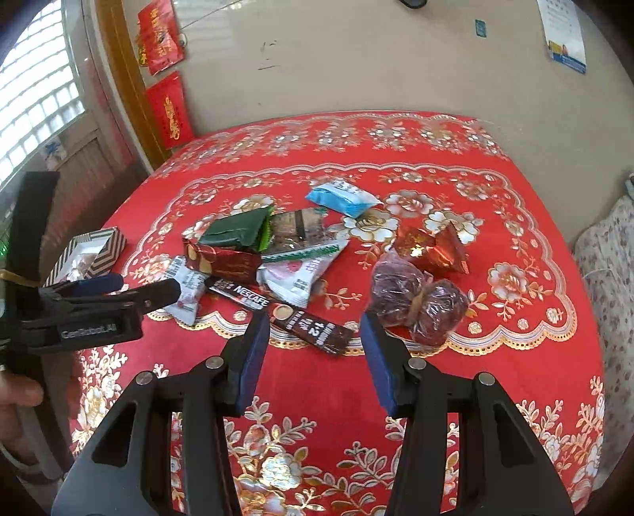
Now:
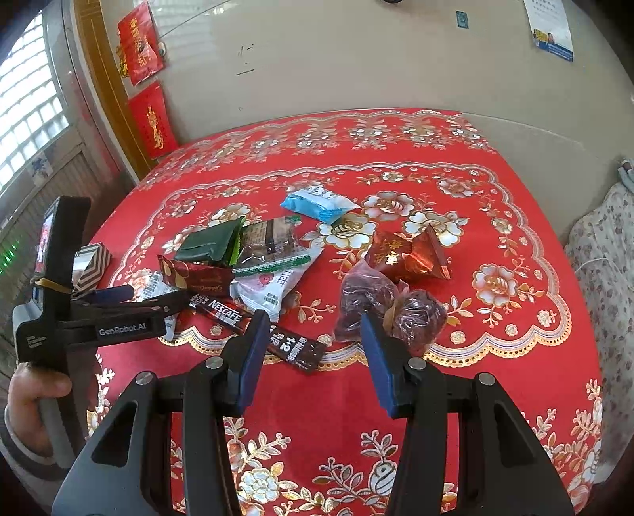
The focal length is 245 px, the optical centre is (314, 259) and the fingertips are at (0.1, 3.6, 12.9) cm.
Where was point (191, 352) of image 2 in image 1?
[212, 337]
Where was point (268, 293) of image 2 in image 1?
[298, 279]
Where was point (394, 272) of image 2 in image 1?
[419, 263]
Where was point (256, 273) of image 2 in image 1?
[284, 260]
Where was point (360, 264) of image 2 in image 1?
[390, 254]
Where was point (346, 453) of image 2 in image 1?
[371, 437]
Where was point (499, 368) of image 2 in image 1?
[511, 359]
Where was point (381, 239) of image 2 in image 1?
[405, 233]
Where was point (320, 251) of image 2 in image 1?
[346, 242]
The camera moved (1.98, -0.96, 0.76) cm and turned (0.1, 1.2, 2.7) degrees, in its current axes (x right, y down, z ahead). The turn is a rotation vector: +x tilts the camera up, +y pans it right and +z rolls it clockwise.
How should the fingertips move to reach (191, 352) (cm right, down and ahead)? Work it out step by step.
Match in image 1: (212, 337)
Lens distortion: too large to triangulate
Depth by eye ≈ 18.8 cm
Right of the camera ≈ -11.0 cm
Down from the camera ≈ 8.4 cm
Offset = (right, down, depth) - fingertips = (-11.0, 8.4, 18.8) - (0.1, 3.6, 12.9) = (-11.1, 4.8, 5.9) cm
Between the fingers? no
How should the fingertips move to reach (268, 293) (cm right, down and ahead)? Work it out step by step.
Match in image 1: (298, 279)
Lens distortion: small
Without the rotation = (298, 279) rotated by (-0.1, -1.2, -2.7) degrees = (294, 280)
Shift in x = 294 - 268 = 26 px
Pixels from centre = 294 - 314 = -20 px
Depth = (focal length · move right - pixels from centre · move ahead) / shift = (245 · 1.98 - (-20) · 0.76) / 26 = (485.1 - (-15.2)) / 26 = 500.3 / 26 = 19.2 cm
Right of the camera = (x - centre x) · depth / focal length = (268 - 314) · 19.2 / 245 = -3.6 cm
Down from the camera = (y - centre y) · depth / focal length = (293 - 259) · 19.2 / 245 = 2.7 cm
Offset = (right, down, depth) - fingertips = (-3.6, 2.7, 19.2) - (0.1, 3.6, 12.9) = (-3.7, -0.9, 6.3) cm
Between the fingers? no
